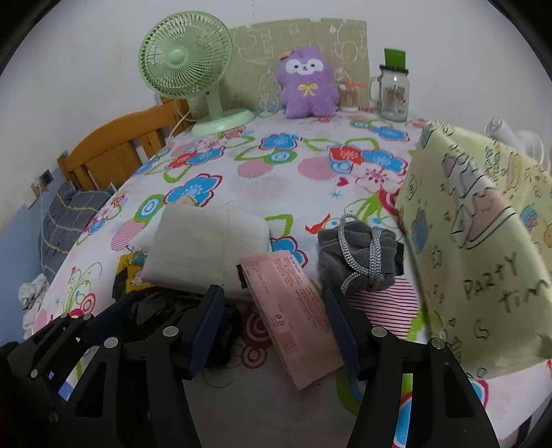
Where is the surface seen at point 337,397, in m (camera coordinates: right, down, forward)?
(0.037, 0.094, 0.093)

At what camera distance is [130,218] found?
25.4 cm

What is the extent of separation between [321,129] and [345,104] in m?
0.18

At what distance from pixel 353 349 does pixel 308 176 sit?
0.22 metres

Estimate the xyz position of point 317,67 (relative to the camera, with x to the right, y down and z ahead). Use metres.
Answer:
(0.103, -0.399, 0.378)

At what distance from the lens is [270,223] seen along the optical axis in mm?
201

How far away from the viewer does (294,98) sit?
408 millimetres

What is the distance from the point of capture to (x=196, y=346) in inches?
2.80

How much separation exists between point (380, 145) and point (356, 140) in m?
0.04

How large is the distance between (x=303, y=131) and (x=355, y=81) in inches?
11.82

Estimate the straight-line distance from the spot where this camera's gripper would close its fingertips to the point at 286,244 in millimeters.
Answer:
60

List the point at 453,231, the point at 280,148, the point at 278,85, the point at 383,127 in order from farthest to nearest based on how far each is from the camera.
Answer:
the point at 278,85, the point at 383,127, the point at 280,148, the point at 453,231

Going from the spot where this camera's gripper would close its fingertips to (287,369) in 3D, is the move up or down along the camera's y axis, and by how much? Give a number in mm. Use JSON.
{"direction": "down", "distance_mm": 36}

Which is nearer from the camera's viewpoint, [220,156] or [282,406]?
[282,406]

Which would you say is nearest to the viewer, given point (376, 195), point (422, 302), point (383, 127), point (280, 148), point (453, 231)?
point (453, 231)

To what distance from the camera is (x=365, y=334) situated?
0.229 ft

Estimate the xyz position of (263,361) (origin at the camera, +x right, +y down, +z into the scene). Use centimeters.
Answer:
(-0.7, 7.9, 11.7)

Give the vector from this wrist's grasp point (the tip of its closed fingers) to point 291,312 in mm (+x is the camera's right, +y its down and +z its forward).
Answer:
(9, 8, -9)

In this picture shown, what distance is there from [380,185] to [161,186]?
1.027ft

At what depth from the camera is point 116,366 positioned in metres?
0.05

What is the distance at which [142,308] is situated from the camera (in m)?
0.11

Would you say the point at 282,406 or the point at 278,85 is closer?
the point at 282,406

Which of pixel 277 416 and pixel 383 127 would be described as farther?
pixel 383 127

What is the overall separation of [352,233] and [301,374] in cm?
9.2

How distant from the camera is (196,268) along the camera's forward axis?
5.22 inches

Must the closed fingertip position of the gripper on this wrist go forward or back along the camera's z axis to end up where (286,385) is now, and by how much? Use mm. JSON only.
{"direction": "back", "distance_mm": 25}

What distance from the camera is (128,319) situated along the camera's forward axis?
103 mm
